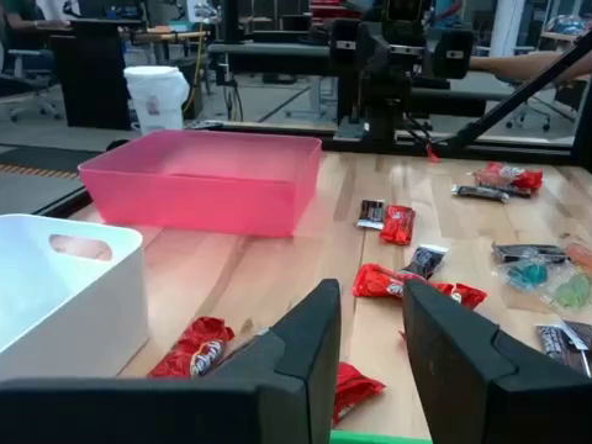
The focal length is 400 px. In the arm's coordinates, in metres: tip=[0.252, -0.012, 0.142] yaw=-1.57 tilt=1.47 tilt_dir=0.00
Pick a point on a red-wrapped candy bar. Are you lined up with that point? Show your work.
Red-wrapped candy bar: pixel (400, 215)
Spot straight below the gripper: below the picture
Gap right in the picture ~ 0.070 m
Gap up in the picture ~ 0.345 m
Picture right, in the arm's axes = (cos(yaw), sin(yaw)) = (cos(-1.57), sin(-1.57)) = (0.001, -1.000)
Picture up, in the arm's axes = (-sin(yaw), cos(yaw)) = (1.000, 0.001)
Move = gap right * picture right + gap up * picture up = 0.070 * (0.001, -1.000) + 0.345 * (1.000, 0.001) = (0.345, -0.070) m
Goal = tip + move = (0.252, -0.012) + (0.345, -0.070) = (0.597, -0.082) m
Distance to move = sqrt(0.345**2 + (-0.070)**2) = 0.352 m
Lined up (within 0.02 m)? 0.352 >= 0.02, so no
